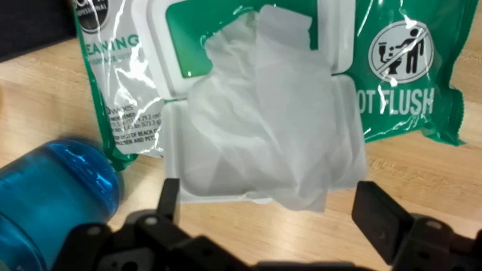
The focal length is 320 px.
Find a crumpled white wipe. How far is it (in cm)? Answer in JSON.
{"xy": [279, 101], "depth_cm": 15.2}
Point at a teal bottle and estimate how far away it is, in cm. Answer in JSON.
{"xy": [41, 189], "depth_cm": 22.4}
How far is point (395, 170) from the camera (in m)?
0.234
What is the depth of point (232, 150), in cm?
17.7
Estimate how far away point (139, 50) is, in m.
0.180
